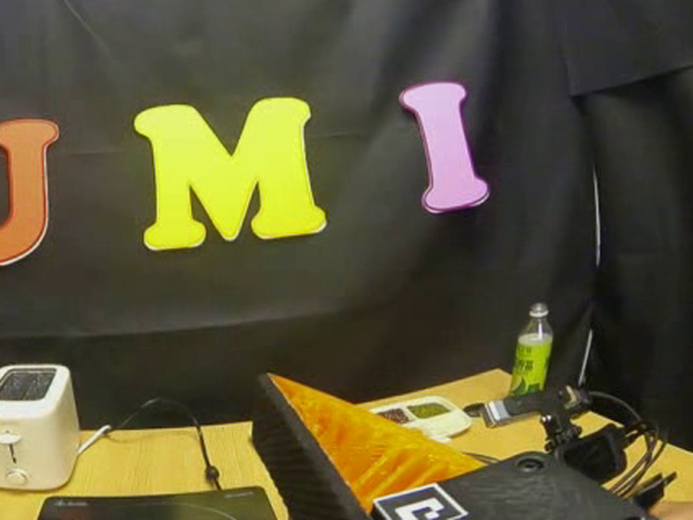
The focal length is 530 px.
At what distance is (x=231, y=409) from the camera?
97.9 centimetres

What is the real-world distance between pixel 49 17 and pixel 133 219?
491mm

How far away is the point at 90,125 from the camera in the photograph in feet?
2.725

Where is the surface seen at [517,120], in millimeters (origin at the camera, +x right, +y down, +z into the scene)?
(432, -339, 1180)

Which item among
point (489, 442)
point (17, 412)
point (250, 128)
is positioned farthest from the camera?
point (250, 128)

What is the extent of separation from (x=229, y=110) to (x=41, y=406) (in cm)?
68.5

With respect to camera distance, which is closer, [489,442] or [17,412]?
[17,412]

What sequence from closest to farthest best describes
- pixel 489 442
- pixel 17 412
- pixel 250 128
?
pixel 17 412, pixel 489 442, pixel 250 128

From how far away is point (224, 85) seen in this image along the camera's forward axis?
931 millimetres

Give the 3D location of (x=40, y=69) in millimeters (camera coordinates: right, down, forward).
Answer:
(-553, -399, 779)

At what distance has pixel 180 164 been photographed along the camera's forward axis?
35.44 inches

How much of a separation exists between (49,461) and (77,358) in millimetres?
321

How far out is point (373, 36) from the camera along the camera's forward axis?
104.4 cm

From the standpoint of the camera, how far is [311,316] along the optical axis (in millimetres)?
1016

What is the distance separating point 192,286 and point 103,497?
0.479 metres

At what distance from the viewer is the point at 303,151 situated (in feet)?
3.281

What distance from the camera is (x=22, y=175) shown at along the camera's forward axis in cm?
77.7

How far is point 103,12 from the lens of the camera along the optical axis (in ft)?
2.695

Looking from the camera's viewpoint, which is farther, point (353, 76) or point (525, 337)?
point (353, 76)

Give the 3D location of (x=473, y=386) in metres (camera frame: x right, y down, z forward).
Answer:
(0.277, 0.293, 1.031)

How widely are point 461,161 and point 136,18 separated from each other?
0.762m

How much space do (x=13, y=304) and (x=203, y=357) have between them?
369 millimetres

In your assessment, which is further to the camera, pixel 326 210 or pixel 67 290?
pixel 326 210
